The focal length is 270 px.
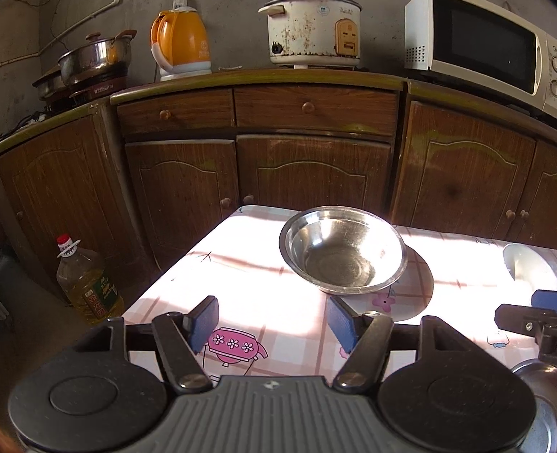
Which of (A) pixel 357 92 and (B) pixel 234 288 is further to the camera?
(A) pixel 357 92

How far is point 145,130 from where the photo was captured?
647 mm

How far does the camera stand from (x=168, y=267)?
932 millimetres

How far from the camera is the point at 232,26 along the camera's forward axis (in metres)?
0.846

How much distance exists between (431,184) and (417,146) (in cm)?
10.0

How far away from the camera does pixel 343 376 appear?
5.9 cm

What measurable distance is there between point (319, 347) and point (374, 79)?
1.663ft

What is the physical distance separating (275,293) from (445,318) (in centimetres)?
22.9

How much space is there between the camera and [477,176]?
1.679 ft

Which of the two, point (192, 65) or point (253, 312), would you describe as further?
point (192, 65)

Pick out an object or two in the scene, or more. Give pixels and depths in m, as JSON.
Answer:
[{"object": "steel bowl", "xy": [343, 249], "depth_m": 0.383}, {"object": "oil bottle", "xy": [88, 281], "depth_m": 0.653}, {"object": "table", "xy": [253, 281], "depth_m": 0.347}]

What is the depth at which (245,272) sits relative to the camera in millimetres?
359

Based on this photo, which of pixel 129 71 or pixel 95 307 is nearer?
pixel 95 307

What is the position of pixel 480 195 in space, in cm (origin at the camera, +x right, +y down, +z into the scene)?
(50.5, -8.4, 53.2)

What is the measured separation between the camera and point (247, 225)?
45.2 cm

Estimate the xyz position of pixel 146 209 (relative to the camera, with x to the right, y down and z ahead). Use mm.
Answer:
(-430, -59, 807)

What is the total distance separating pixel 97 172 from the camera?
0.674 meters

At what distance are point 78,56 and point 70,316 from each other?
948 millimetres
